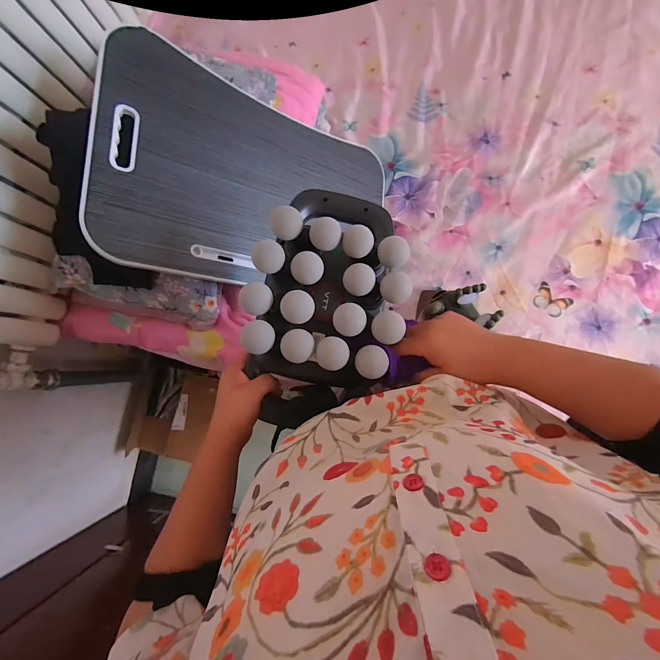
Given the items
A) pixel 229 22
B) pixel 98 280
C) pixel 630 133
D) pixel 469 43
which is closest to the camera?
pixel 98 280

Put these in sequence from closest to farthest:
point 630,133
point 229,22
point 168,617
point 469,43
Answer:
point 168,617 → point 630,133 → point 469,43 → point 229,22

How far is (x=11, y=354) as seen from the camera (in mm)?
651

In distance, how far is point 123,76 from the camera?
50.6cm

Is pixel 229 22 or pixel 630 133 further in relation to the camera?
pixel 229 22

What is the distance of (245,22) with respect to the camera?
0.937m

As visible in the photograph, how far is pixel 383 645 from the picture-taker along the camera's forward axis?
136 millimetres

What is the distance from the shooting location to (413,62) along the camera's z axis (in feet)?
2.741

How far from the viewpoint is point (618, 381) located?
270 millimetres

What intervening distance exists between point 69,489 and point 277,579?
41.89 inches

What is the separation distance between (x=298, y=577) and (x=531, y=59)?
1151 millimetres

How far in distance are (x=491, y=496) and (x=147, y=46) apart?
0.772 metres

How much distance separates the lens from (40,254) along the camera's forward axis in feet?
2.111

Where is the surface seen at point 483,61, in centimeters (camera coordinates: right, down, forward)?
(39.5, -69.4, 81.2)

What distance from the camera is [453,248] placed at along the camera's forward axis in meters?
0.773

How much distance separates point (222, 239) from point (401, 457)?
1.728 ft

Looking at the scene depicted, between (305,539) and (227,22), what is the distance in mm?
1286

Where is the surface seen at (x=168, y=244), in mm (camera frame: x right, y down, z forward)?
(-273, -146, 534)

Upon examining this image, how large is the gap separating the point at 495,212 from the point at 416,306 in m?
0.305

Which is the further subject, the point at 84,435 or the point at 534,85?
the point at 84,435

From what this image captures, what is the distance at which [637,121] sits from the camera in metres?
0.751

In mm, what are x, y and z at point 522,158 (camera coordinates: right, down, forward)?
(472, -420, 773)

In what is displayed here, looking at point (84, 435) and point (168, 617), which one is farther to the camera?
point (84, 435)
